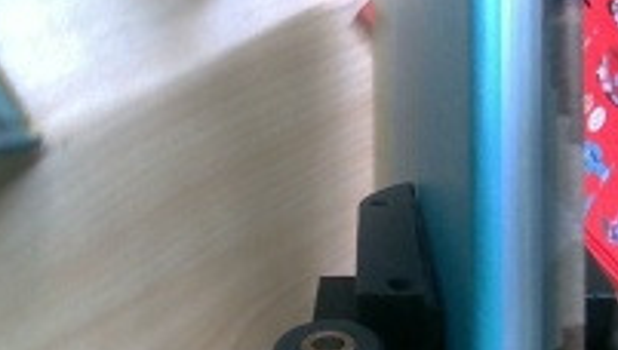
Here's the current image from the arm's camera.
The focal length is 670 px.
Give me the depth of the surface at (293, 348). Use mm. Number only. 74
Quick sanity check: the surface at (99, 170) more than 200 mm out from the camera? Yes
Please compute the straight-line distance between the surface at (527, 182) and the surface at (293, 348). Use mm. Number only. 31
Distance of the surface at (604, 50) relative to the surface at (99, 170)? Use mm. Number only. 294
I want to know how far the surface at (201, 299) is from the camera. Use mm. Number only. 317
Need the closer of the surface at (527, 182) and the surface at (604, 50) to the camera. surface at (527, 182)
Distance from the surface at (201, 299) to the surface at (487, 228)? Use mm. Number only. 264
Do you think the surface at (487, 228) or the surface at (10, 158) is closer to the camera? surface at (487, 228)
